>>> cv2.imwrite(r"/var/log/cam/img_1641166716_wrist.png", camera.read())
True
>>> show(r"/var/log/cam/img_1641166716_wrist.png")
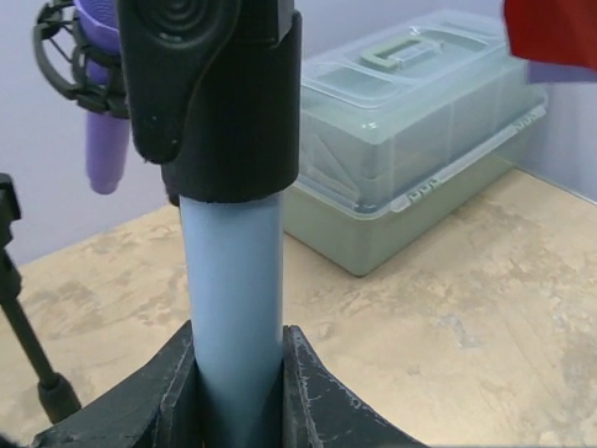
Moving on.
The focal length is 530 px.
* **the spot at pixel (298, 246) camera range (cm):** 72.4
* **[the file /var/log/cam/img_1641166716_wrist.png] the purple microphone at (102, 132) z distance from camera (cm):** 37.8
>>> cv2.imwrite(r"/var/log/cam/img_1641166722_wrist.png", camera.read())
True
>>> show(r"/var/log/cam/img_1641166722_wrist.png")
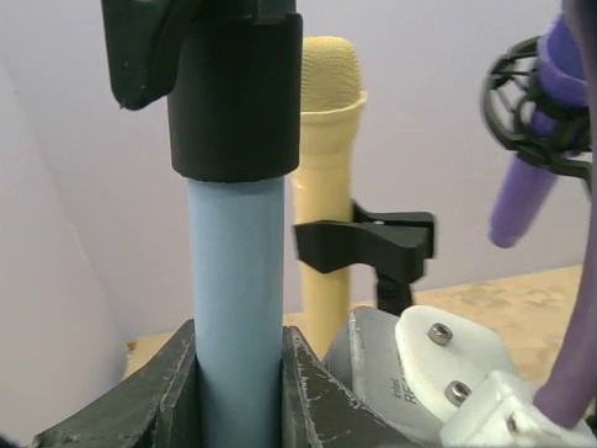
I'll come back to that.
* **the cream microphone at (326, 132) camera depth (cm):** 28.0
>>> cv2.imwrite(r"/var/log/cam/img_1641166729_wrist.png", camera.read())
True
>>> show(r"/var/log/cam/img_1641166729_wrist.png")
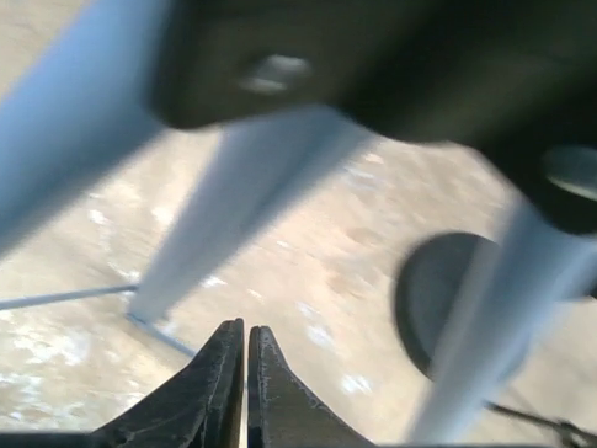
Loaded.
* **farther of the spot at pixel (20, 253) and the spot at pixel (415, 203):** spot at pixel (415, 203)
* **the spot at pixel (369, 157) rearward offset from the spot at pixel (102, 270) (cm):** 9.4
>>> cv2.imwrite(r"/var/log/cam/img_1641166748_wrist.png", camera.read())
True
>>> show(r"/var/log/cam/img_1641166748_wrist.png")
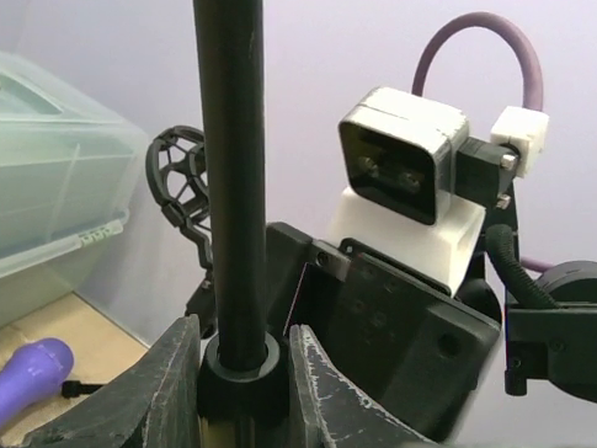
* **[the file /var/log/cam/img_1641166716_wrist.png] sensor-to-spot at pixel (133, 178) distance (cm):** 75.9
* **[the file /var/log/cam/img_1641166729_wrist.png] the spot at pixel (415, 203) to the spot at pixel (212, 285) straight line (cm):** 16.2
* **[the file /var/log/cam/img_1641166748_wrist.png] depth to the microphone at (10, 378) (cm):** 40.2
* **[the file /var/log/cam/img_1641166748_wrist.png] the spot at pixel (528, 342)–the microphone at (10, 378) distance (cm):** 37.4
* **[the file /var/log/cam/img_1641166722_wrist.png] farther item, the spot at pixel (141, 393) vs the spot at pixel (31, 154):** spot at pixel (31, 154)
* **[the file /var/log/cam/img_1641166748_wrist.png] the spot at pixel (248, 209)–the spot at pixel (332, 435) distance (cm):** 4.3
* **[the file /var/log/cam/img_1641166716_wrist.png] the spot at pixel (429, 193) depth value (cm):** 64.0
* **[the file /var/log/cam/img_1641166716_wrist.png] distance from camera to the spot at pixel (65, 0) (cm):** 32.0
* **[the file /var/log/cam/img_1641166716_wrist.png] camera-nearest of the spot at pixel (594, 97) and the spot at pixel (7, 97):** spot at pixel (7, 97)
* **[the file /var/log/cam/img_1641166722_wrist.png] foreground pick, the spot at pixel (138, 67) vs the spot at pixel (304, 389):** spot at pixel (138, 67)
